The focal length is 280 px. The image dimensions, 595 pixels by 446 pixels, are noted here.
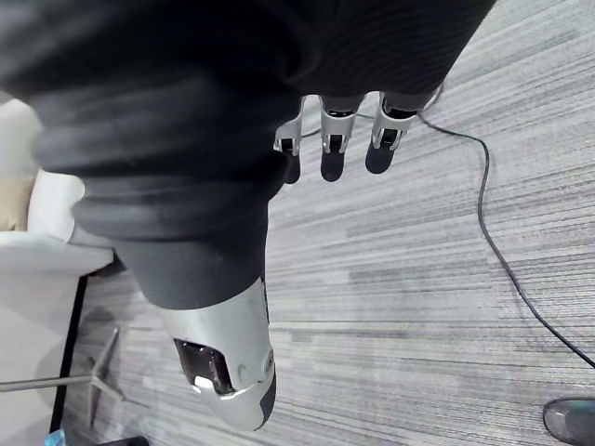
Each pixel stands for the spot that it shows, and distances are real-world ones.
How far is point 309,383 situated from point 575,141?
2.479 ft

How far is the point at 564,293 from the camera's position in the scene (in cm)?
47.2

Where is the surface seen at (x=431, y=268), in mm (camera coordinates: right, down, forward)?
(306, 75, 603)

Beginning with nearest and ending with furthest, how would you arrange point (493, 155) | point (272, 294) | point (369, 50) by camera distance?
point (369, 50), point (493, 155), point (272, 294)

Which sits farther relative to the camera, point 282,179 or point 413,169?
point 413,169

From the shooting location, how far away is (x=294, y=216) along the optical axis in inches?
33.92

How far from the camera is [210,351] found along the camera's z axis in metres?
0.07

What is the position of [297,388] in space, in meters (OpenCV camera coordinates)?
(0.020, 0.402, 0.721)

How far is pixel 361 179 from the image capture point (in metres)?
0.75

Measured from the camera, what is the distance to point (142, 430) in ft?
3.47

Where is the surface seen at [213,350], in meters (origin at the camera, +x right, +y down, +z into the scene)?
(-0.018, 0.028, 0.067)

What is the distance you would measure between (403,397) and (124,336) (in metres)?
1.24

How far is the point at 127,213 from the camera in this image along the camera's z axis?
0.157 ft

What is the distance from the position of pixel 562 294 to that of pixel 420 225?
26.7 centimetres

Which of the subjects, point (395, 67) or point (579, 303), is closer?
point (395, 67)

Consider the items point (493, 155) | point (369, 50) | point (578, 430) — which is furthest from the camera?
point (493, 155)

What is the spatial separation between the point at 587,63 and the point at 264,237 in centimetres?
80.4

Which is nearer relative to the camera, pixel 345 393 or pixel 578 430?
pixel 578 430

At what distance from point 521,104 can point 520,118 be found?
3.2cm

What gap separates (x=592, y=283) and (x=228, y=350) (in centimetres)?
64.7

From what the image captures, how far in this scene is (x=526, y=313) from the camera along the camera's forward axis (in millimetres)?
496

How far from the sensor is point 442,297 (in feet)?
1.89

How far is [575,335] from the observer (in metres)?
0.45
